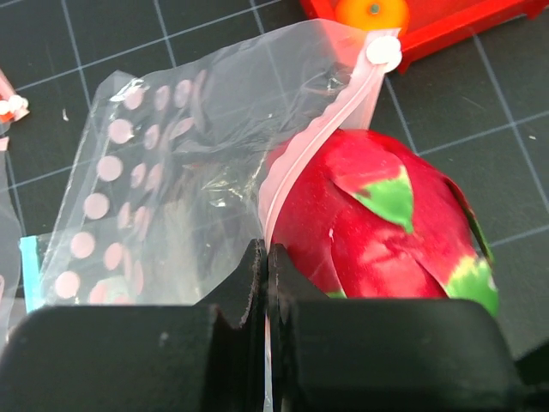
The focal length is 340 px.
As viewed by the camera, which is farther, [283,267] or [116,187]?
[116,187]

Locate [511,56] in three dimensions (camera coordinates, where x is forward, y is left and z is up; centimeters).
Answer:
(35.0, -24.8, 15.9)

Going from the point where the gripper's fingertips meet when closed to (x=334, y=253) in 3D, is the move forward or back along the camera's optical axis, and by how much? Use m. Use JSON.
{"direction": "back", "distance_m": 0.020}

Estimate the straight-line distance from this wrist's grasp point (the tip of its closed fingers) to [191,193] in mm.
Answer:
219

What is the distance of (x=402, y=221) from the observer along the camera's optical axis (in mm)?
123

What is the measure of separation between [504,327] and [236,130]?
33.0 centimetres

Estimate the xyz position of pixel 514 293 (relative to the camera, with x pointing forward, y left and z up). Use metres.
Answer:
(0.325, -0.233, -0.083)

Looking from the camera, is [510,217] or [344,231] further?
[510,217]

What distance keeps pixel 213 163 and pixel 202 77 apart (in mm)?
98

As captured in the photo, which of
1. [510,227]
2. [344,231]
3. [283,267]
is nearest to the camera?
[283,267]

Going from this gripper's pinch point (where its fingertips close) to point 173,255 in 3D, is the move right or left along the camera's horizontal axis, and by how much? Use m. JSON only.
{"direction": "left", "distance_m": 0.101}

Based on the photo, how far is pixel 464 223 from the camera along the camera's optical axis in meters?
0.132

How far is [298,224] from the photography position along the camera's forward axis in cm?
14.4

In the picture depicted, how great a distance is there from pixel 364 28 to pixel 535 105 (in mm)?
200

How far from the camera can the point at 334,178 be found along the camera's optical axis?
135 millimetres

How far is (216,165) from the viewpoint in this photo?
0.349m

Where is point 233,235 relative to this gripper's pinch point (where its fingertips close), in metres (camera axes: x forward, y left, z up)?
(0.186, 0.038, -0.009)

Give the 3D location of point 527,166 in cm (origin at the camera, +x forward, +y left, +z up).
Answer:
(33.7, -25.5, 4.1)

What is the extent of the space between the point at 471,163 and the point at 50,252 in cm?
44.8

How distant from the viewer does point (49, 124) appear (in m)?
0.371

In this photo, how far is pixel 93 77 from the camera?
1.229 ft

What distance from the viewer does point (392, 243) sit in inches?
4.84

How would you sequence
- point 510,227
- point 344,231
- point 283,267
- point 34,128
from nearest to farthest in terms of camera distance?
point 283,267
point 344,231
point 510,227
point 34,128

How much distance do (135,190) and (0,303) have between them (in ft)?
0.591

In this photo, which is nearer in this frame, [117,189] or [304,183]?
[304,183]

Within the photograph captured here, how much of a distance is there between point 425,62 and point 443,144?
91 mm

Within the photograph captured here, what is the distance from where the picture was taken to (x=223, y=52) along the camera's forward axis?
367 mm
